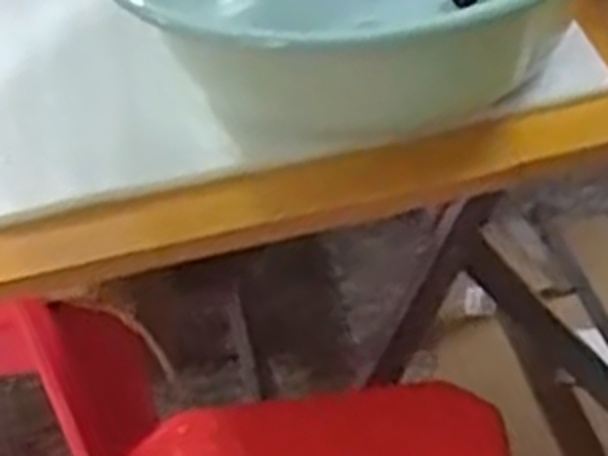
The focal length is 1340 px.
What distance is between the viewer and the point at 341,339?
4.718ft

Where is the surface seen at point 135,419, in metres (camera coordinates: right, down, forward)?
(-0.123, 0.139, 1.005)

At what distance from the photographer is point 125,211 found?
0.751 m

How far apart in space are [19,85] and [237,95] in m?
0.165

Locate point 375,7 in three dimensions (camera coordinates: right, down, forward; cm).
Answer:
(4.8, -14.9, 89.6)

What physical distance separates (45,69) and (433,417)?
32.1 cm

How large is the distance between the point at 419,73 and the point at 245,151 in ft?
0.351

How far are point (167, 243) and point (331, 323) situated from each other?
2.426 ft

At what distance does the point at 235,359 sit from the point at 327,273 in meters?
0.151

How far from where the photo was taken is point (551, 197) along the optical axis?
1501mm

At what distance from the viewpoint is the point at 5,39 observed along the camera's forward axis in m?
0.873

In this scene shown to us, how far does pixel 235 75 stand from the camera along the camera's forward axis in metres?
0.717

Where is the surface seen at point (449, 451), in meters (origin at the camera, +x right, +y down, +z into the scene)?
(0.089, 0.136, 0.825)

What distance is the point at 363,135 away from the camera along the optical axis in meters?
0.756

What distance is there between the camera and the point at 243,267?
1.445m

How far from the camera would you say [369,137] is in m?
0.756

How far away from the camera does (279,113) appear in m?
0.736
